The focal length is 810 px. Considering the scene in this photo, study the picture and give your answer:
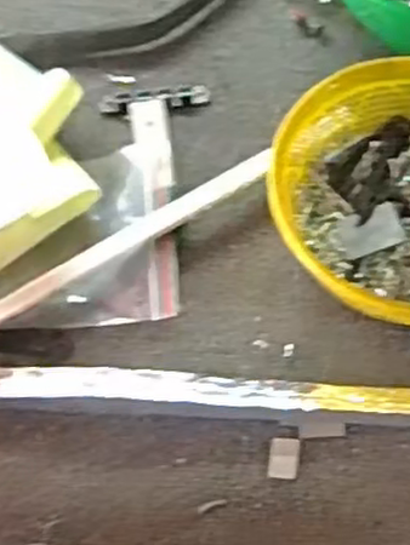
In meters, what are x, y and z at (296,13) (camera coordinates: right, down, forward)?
(0.078, -0.209, 0.703)

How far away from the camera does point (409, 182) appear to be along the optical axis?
560mm

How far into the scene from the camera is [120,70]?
683 mm

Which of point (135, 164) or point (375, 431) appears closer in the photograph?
point (375, 431)

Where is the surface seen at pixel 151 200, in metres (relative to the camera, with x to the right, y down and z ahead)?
(-0.036, -0.049, 0.599)

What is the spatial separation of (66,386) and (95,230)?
0.125 meters

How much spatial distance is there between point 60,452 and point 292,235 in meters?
0.202

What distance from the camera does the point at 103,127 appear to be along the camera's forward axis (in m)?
0.648

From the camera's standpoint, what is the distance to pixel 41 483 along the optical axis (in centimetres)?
51.1

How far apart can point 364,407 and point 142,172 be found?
239 millimetres

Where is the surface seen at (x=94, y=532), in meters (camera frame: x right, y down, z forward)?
(-0.068, 0.158, 0.488)

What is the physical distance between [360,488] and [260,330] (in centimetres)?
12.8

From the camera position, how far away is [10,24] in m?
0.715

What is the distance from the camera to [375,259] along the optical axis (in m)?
0.526

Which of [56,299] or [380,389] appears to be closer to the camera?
[380,389]

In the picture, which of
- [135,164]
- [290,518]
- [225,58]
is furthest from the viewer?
[225,58]

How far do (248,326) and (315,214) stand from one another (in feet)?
0.291

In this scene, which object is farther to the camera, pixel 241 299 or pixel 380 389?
pixel 241 299

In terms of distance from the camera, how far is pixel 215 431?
1.690 ft

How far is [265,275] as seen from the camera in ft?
1.871

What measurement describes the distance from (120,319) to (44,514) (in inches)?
5.40

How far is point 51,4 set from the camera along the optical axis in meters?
0.731

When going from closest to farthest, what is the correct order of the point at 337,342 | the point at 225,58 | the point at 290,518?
the point at 290,518
the point at 337,342
the point at 225,58
